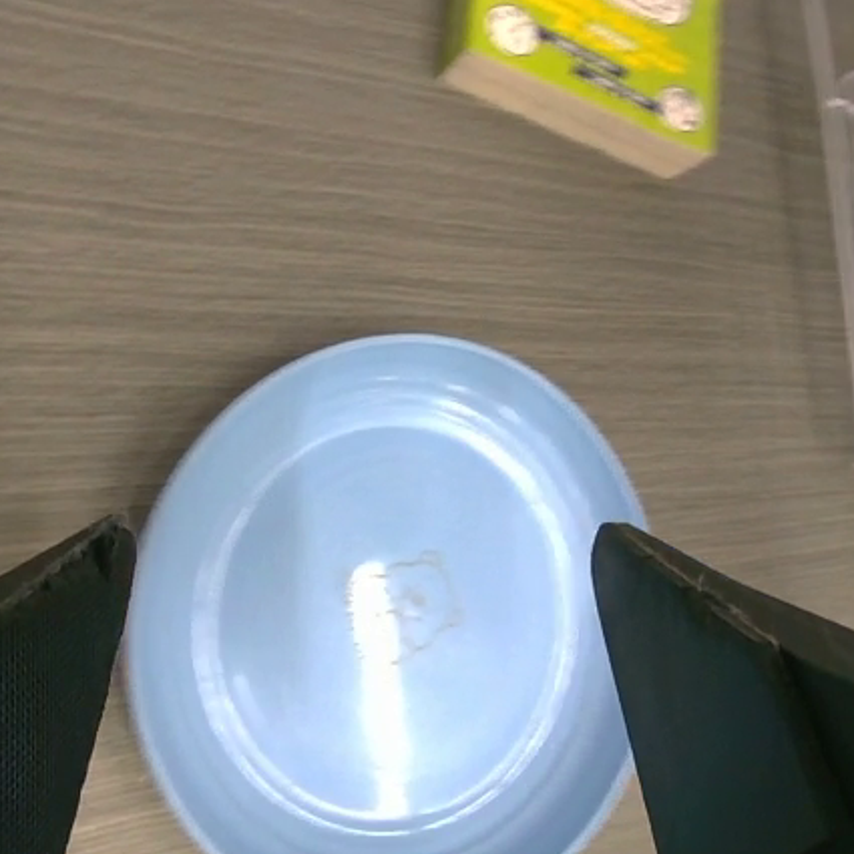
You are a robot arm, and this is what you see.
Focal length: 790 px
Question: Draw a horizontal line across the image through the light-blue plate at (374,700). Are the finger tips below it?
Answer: no

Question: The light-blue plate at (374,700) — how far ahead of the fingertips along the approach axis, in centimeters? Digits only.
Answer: 2.4

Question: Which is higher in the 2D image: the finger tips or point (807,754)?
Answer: the finger tips

